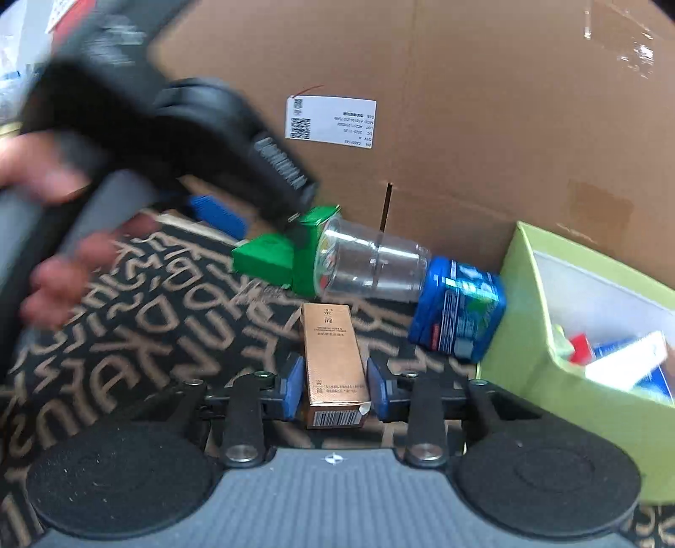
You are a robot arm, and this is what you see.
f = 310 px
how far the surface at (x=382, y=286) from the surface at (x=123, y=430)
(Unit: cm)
20.3
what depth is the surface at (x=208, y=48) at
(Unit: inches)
9.0
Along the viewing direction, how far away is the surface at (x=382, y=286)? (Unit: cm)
23.6
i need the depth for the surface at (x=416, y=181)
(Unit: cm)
23.0
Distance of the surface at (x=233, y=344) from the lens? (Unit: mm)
191
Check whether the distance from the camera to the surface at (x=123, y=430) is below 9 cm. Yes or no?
yes
